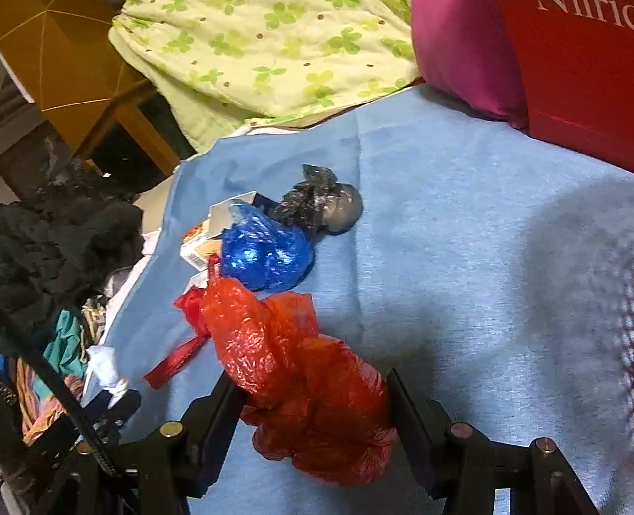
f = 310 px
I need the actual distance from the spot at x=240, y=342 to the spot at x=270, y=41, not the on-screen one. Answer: 974 mm.
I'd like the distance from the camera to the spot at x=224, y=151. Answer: 665 mm.
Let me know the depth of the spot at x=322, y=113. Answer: 711 mm.
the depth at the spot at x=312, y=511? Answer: 131 mm.
